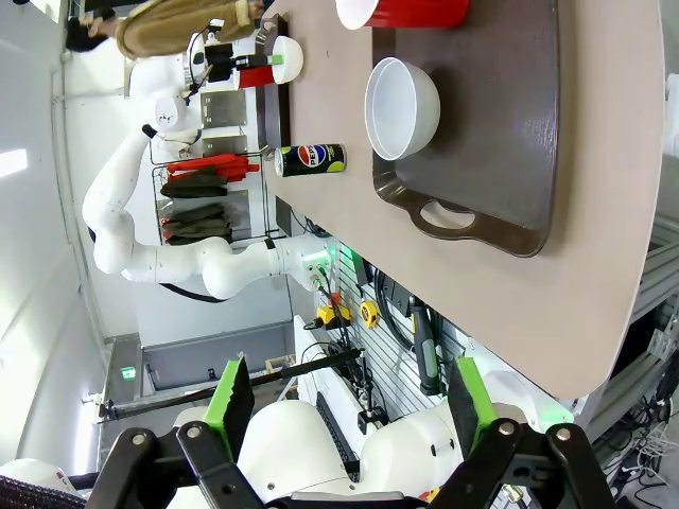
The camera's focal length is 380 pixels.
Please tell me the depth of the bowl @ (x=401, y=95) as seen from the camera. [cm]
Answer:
41.3 cm
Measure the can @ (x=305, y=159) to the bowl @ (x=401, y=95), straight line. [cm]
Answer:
24.3 cm
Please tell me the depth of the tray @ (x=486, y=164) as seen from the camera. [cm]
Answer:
34.5 cm
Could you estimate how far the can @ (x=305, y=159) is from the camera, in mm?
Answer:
618 mm
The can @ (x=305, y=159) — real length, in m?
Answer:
0.121 m
